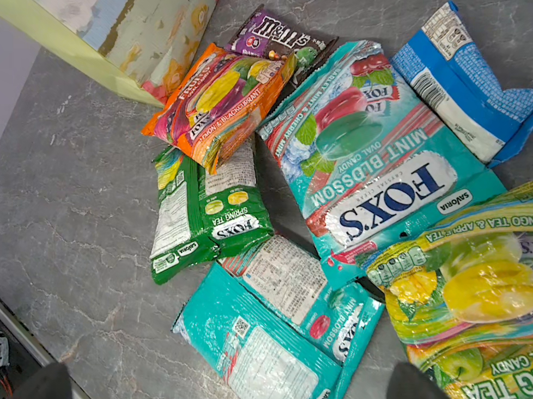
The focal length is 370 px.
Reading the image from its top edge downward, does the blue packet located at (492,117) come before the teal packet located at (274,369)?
Yes.

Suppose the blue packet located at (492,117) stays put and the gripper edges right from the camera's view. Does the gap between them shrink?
Yes.

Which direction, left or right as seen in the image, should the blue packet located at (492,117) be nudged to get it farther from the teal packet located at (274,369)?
Right.

